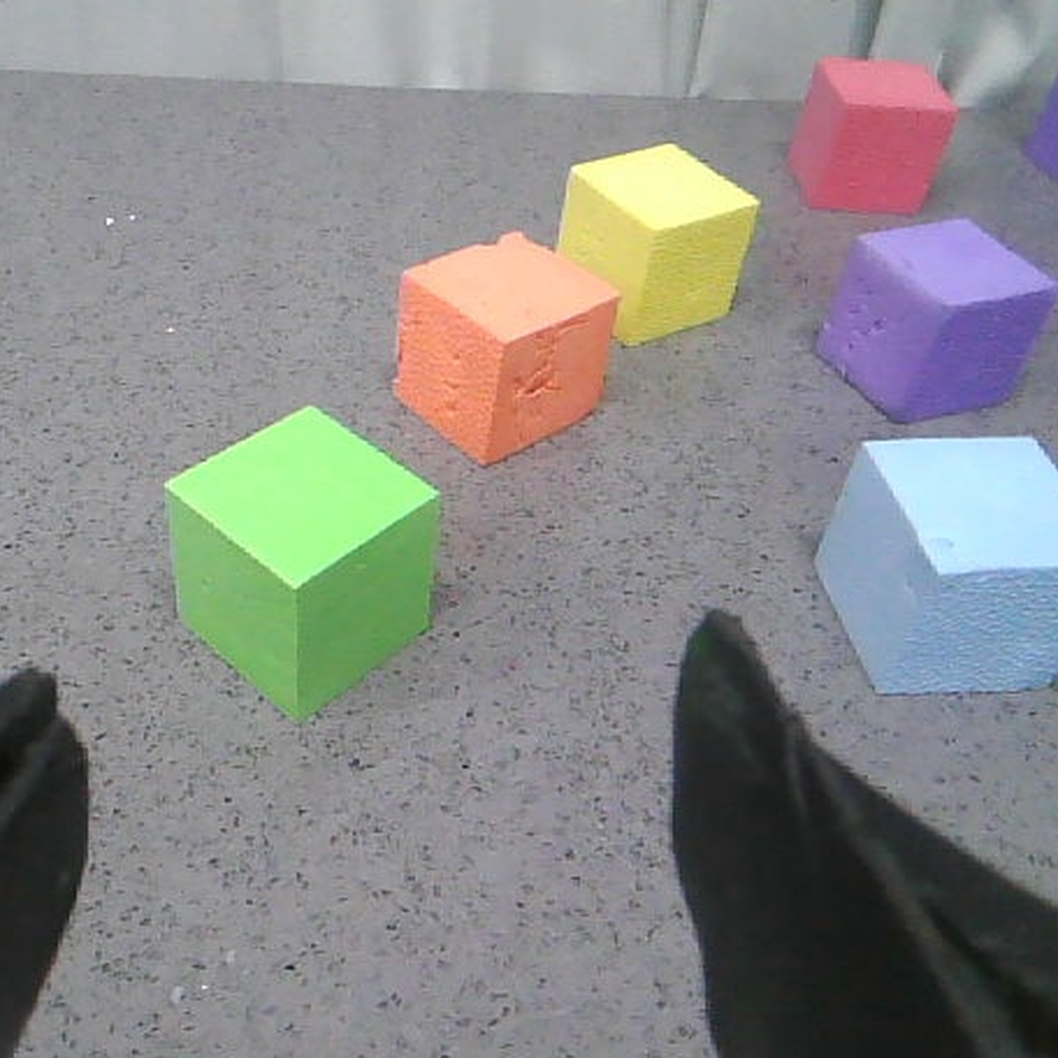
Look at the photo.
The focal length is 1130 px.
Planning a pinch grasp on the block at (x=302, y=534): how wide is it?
Close to 8.9 cm.

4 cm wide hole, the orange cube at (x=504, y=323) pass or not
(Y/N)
N

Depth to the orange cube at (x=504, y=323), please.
Depth: 42.0 cm.

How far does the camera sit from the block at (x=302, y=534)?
Roughly 33.0 cm from the viewpoint.

